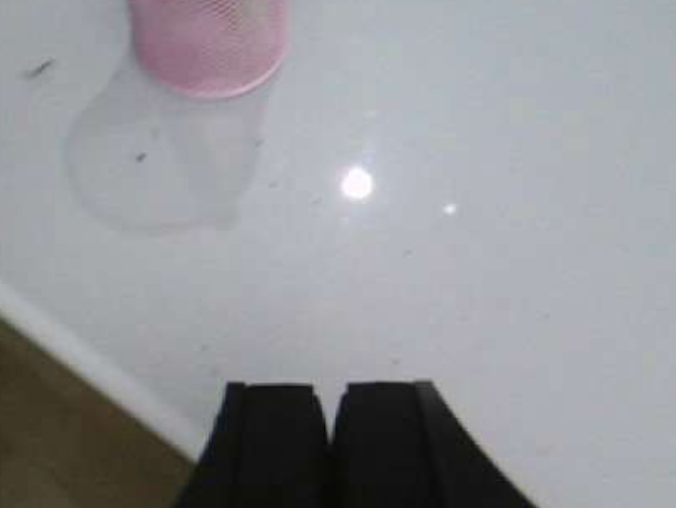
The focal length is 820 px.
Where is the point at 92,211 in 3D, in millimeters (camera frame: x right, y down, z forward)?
(-113, -20, 375)

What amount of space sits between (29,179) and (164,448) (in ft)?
0.469

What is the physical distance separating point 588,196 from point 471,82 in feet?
0.282

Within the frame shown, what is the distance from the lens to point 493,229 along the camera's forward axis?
392 mm

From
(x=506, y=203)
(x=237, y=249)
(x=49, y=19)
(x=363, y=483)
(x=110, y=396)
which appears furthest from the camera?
(x=49, y=19)

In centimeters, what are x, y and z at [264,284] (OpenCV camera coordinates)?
(-3.3, 1.4, 36.6)

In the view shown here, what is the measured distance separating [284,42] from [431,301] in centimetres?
16.4

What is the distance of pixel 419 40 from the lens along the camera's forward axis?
1.461ft

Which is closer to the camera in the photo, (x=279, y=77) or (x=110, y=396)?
(x=110, y=396)

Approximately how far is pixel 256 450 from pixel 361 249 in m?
0.283

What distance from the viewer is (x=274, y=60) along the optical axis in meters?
0.419

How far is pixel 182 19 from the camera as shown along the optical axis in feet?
1.200

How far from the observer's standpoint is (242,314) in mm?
359

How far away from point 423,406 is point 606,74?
38.2 centimetres

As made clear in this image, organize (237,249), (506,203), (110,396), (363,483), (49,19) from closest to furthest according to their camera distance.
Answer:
(363,483) < (110,396) < (237,249) < (506,203) < (49,19)

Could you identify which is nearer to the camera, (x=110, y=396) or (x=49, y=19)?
(x=110, y=396)

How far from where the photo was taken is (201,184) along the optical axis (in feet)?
1.273

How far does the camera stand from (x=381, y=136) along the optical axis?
41.2 cm

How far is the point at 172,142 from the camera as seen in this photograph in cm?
39.7

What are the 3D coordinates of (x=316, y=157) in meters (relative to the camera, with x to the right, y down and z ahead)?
(-0.011, -0.047, 0.402)

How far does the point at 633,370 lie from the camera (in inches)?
14.36

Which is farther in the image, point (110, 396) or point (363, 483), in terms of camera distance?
point (110, 396)

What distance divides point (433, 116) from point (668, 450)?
0.189 meters
